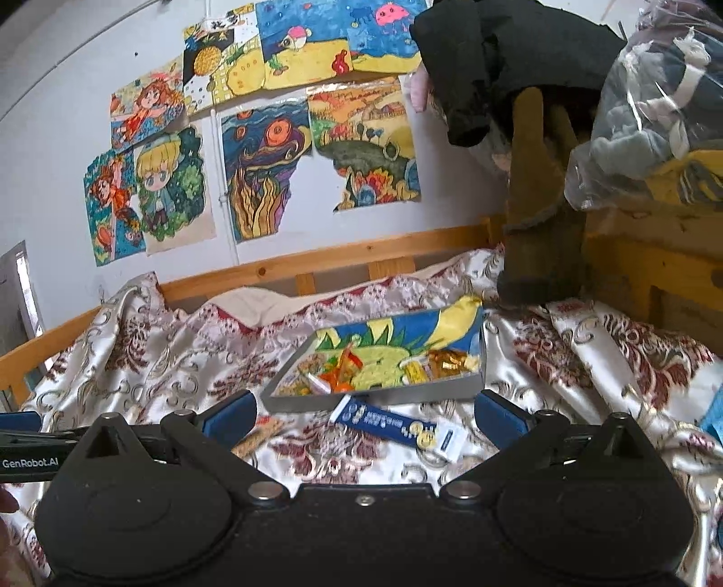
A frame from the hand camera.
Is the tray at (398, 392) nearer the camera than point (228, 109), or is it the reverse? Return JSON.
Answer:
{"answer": "tray at (398, 392)"}
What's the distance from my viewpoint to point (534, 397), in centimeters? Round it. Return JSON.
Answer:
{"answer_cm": 39}
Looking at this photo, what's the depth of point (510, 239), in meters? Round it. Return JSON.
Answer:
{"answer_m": 0.47}
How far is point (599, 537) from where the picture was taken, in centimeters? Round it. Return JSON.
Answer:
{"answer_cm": 4}
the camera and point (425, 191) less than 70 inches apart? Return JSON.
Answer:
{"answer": true}
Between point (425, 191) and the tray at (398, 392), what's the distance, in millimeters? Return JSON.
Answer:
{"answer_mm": 618}
